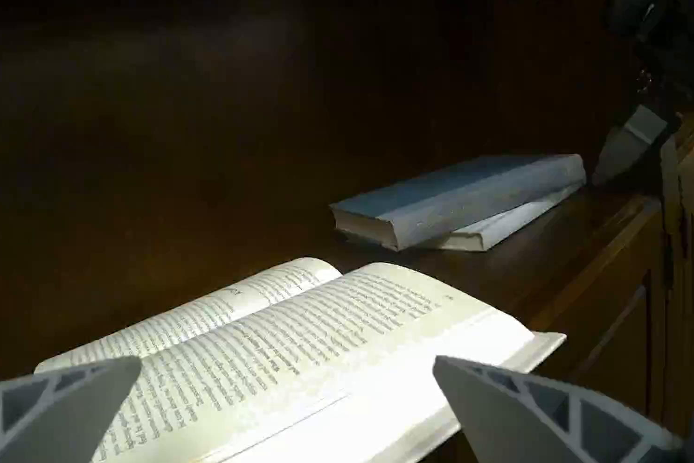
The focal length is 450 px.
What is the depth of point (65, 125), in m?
0.404
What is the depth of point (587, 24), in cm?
45.1
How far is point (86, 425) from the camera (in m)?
0.087
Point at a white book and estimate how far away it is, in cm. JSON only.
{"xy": [478, 237], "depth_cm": 41.3}
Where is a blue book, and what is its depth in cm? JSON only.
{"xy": [403, 214], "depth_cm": 44.3}
